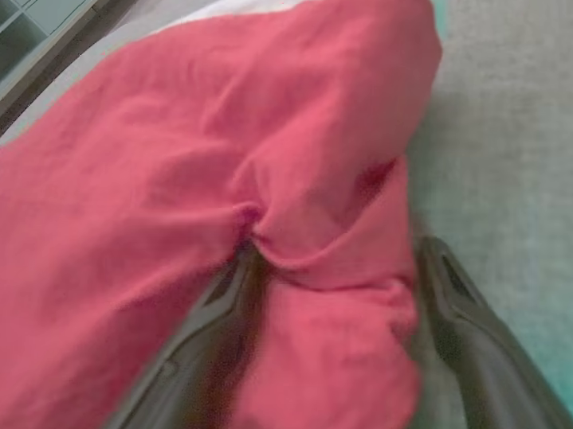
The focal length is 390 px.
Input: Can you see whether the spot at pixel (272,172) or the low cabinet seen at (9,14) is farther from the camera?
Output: low cabinet seen at (9,14)
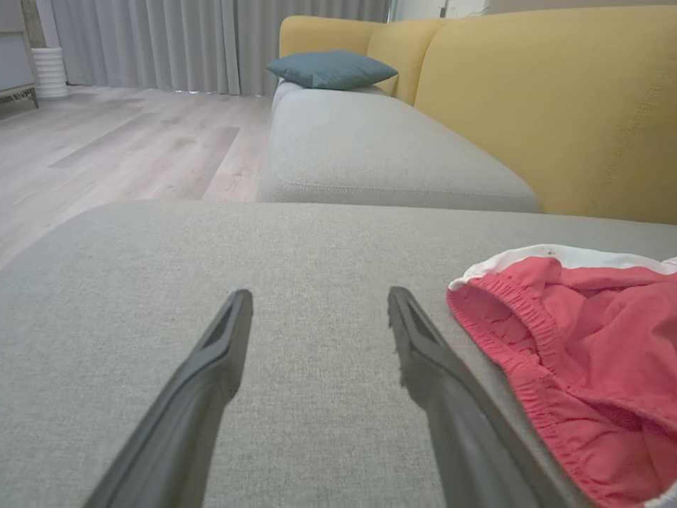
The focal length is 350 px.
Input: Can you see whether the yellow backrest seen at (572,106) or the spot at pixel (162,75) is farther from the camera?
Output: spot at pixel (162,75)
